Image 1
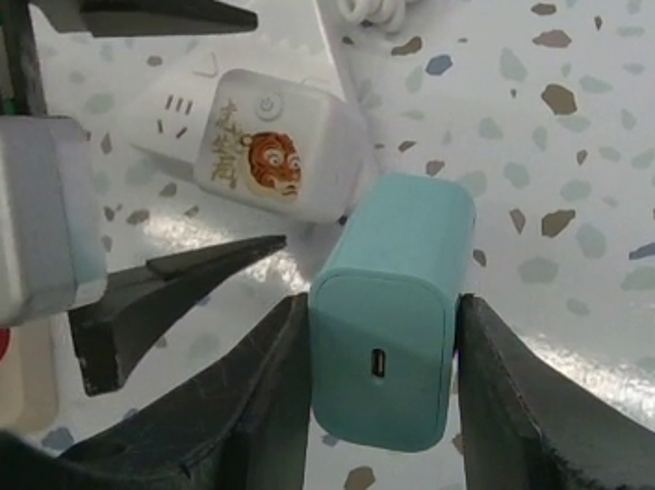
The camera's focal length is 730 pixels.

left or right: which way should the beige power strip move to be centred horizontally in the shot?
right

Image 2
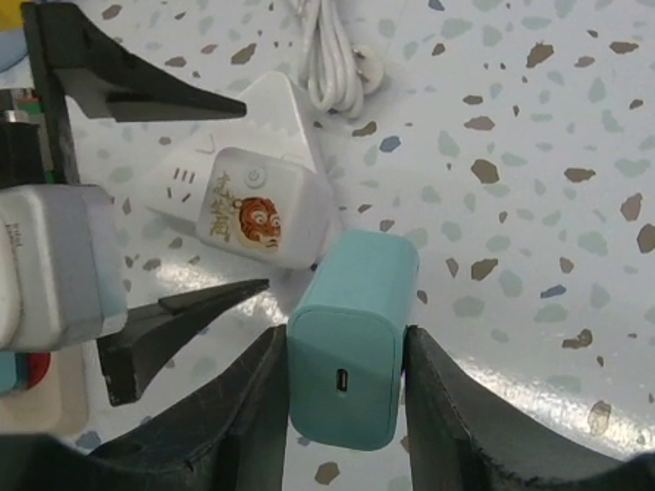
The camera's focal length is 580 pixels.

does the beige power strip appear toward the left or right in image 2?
left

